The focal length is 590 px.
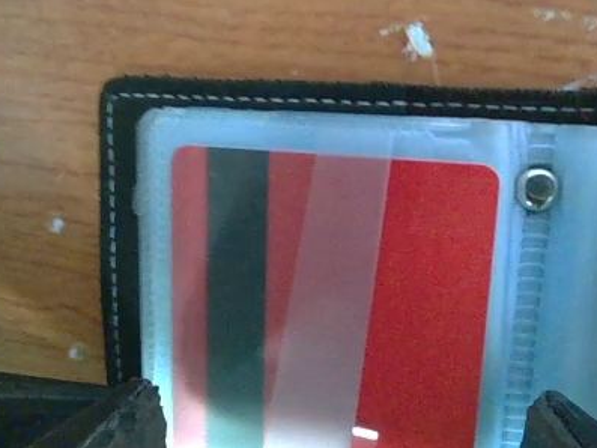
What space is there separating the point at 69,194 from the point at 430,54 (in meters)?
0.076

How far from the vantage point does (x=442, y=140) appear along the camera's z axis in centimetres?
8.8

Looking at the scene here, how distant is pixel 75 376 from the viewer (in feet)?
0.424

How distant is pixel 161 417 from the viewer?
0.321ft

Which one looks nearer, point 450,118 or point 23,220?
point 450,118

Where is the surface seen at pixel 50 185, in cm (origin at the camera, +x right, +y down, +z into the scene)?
(-5.0, -0.8, 12.2)

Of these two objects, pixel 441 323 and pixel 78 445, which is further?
pixel 441 323

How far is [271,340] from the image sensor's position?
10.1cm

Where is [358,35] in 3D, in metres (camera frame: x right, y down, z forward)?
(0.010, -0.032, 0.100)

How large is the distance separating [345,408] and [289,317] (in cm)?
1.8

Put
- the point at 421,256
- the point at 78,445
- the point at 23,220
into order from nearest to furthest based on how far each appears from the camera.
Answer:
the point at 78,445 < the point at 421,256 < the point at 23,220

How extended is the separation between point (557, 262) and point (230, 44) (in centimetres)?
6.7

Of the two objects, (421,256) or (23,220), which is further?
(23,220)

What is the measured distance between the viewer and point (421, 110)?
0.095m

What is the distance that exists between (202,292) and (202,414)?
0.023 meters

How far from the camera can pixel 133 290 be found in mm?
115

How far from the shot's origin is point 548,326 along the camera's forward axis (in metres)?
0.091

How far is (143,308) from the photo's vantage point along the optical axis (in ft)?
0.359

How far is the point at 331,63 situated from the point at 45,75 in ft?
0.188

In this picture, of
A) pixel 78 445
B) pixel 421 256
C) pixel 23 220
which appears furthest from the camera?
pixel 23 220

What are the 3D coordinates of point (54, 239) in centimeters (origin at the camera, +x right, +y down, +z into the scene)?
(-5.0, 0.3, 12.4)

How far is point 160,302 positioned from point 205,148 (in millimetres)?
29

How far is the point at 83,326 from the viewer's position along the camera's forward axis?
0.126 m
